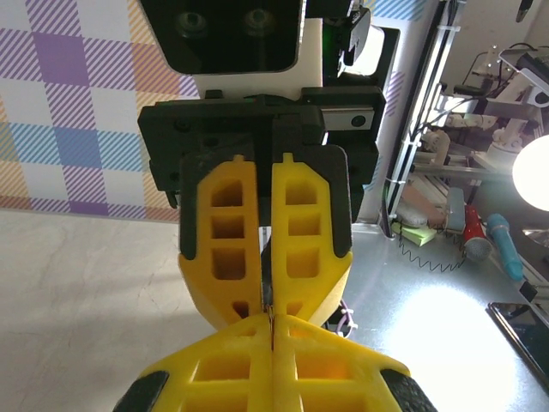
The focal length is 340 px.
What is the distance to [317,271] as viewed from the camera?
10.6cm

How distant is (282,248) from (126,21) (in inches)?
26.09

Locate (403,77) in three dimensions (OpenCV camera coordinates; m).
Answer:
(0.263, -0.254, 0.658)

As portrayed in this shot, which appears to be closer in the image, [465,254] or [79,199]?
[465,254]

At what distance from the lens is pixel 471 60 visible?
3.86m

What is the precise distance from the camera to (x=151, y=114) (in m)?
0.12

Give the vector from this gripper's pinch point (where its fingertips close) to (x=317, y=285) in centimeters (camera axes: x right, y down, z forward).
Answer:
(1.4, -1.2, 0.9)

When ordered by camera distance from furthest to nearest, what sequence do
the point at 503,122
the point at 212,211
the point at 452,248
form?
the point at 503,122, the point at 452,248, the point at 212,211

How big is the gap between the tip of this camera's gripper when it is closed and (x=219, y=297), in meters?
0.02

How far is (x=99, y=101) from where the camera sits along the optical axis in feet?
2.21

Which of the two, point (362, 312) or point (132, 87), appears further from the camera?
point (132, 87)

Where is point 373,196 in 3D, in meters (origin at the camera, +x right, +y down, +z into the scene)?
(0.240, -0.024, 0.779)

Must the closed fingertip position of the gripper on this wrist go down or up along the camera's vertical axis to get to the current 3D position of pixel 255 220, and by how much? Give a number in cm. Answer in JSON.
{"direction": "up", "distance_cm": 3.1}

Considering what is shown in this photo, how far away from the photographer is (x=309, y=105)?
0.14 metres

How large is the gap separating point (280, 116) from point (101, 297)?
0.51 meters

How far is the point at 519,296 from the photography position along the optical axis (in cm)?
63.1

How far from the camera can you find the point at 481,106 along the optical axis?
0.67 meters

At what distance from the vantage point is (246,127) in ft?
0.42

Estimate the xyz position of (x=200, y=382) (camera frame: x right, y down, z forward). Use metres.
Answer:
(-0.013, 0.032, 0.061)

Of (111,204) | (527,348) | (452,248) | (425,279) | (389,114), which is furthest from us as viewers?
(111,204)

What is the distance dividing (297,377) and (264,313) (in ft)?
0.10

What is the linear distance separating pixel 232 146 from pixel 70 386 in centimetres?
43.3

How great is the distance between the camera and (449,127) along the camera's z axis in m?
1.17

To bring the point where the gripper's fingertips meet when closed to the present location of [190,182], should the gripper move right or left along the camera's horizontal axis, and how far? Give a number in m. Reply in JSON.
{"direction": "left", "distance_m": 0.027}

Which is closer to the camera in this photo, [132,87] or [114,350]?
[114,350]

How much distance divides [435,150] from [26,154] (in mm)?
1184

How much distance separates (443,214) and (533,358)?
1.371 ft
